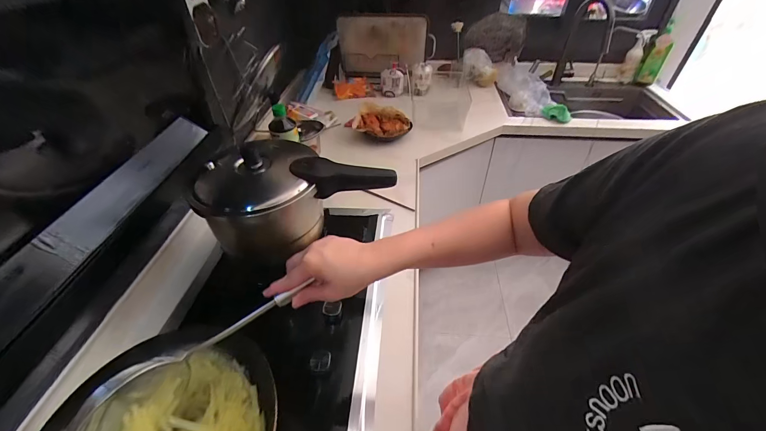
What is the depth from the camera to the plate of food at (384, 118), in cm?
125.7
